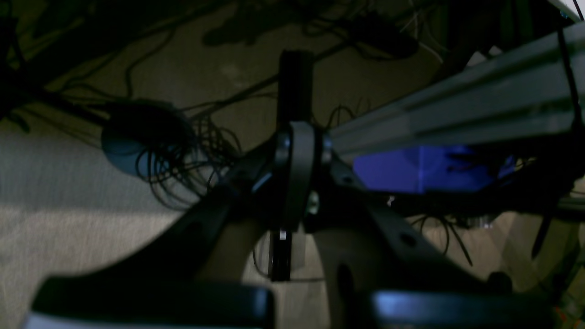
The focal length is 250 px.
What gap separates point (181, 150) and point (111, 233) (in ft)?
1.090

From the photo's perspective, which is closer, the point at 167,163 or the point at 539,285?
the point at 167,163

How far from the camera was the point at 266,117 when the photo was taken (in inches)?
35.29

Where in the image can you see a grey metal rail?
(457, 106)

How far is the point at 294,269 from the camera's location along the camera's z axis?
0.909m

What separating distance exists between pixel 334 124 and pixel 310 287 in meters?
0.614

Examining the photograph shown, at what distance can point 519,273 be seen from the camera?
1162mm

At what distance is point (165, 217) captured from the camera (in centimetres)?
80.6

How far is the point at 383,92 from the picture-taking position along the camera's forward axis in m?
1.014

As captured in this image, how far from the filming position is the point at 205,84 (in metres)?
0.854

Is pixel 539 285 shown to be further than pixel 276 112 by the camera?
Yes

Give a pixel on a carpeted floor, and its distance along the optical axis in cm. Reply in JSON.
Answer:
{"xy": [69, 220], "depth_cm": 74.1}

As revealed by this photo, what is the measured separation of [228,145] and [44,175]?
547mm

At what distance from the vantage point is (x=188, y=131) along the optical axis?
0.823 m

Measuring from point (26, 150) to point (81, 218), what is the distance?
25.7cm

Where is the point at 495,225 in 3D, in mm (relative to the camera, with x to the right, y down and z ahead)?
(930, 277, 1155)

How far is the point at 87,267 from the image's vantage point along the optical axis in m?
0.743

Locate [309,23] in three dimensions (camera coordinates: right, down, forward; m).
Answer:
(0.049, -0.559, 0.964)
